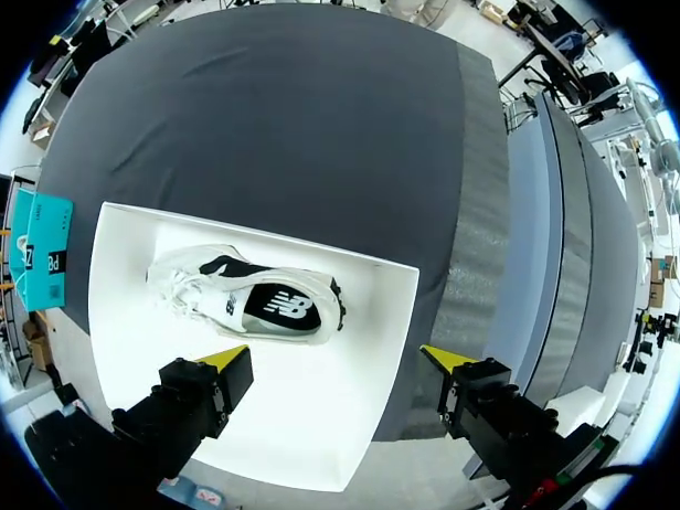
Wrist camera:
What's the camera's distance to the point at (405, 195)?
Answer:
Depth: 34.4 centimetres.
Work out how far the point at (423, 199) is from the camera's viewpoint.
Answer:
That's 34.6 centimetres.
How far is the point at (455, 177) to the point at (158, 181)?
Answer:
I'd say 52.6 centimetres.
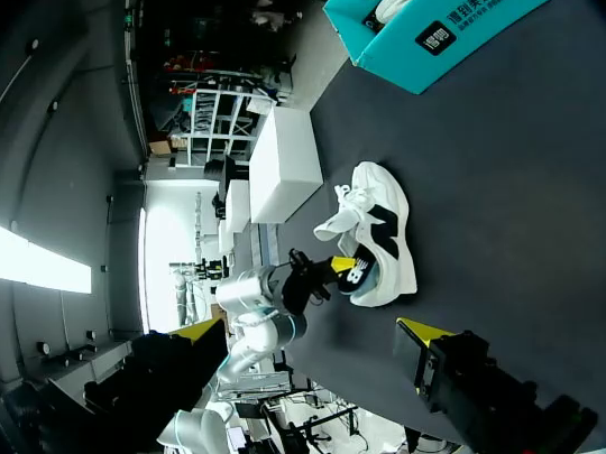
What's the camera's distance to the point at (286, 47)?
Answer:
Depth: 327.8 centimetres.
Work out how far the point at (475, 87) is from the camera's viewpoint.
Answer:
That's 25.4 centimetres.
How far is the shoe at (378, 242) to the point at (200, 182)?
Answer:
I'd say 506.8 centimetres.
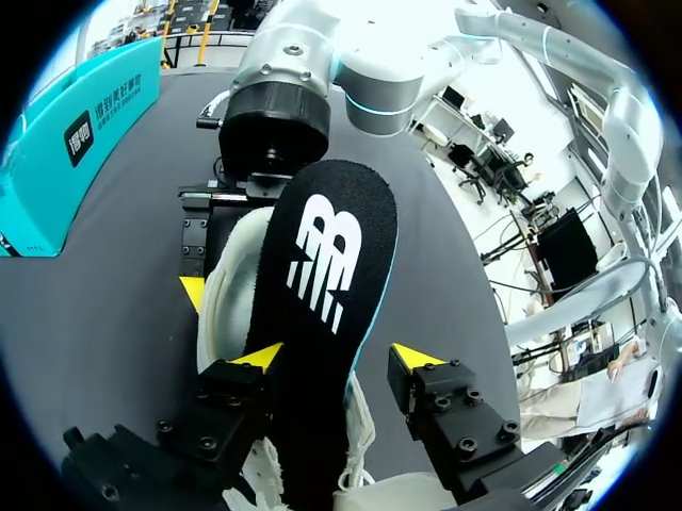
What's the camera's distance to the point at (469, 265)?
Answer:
Depth: 36.3 centimetres.
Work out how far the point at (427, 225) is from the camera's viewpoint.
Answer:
That's 36.3 centimetres.
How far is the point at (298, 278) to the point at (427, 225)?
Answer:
I'd say 32.2 centimetres.
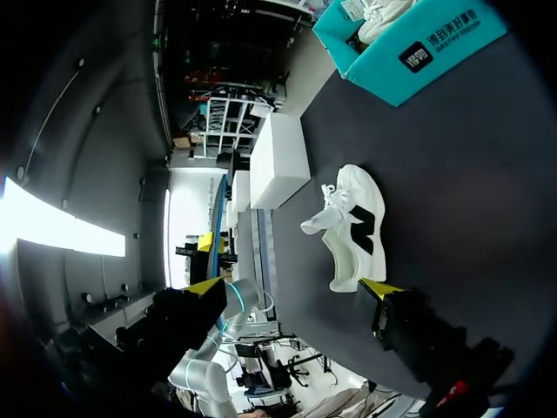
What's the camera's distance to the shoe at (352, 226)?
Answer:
Depth: 34.9 centimetres.
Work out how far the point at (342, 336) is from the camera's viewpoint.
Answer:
That's 46.4 centimetres.
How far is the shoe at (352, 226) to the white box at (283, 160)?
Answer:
I'd say 37.3 centimetres.
